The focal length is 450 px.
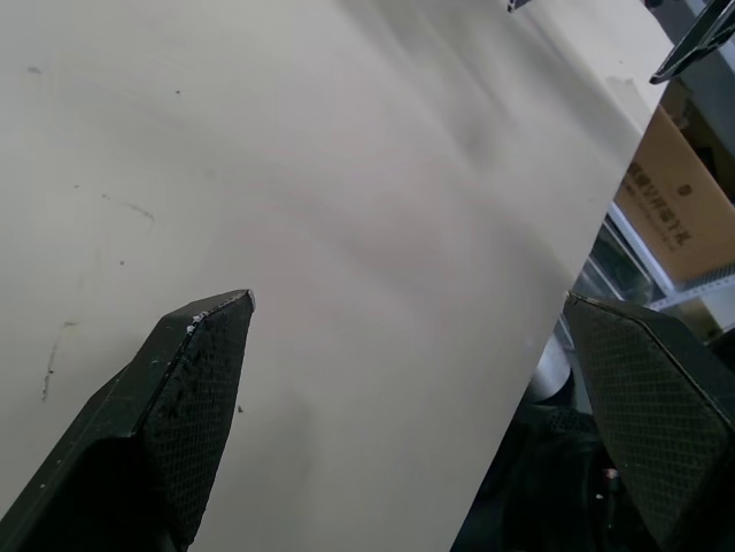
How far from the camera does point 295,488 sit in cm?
10.7

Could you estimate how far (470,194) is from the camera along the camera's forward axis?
0.204m

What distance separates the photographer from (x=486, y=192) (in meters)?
0.212

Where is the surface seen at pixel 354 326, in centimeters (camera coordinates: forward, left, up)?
(14.0, 0.5, -1.6)

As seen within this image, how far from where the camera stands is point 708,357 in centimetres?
6.4

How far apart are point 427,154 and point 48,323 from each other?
153 millimetres

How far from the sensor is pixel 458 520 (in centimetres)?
13.3

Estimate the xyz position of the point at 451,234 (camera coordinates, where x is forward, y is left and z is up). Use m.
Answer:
(0.186, -0.033, 0.016)

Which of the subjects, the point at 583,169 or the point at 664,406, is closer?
the point at 664,406

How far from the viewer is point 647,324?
0.232 ft

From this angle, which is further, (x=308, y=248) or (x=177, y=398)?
(x=308, y=248)

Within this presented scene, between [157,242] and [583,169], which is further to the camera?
[583,169]

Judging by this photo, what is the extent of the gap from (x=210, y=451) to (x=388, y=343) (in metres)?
0.078

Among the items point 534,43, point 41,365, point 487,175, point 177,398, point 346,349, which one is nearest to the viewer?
point 177,398

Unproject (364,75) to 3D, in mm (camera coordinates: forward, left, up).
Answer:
(198, 3, 86)

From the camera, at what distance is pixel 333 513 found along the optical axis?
11.1 cm

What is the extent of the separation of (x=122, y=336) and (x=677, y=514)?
11.1 cm

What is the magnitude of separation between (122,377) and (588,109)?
35.4 cm

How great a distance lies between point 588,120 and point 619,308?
0.292 meters

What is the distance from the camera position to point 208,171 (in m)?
0.135

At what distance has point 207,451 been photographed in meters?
0.073

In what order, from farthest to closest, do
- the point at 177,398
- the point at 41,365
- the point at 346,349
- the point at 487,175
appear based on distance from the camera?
the point at 487,175, the point at 346,349, the point at 41,365, the point at 177,398

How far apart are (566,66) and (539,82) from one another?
6.2cm
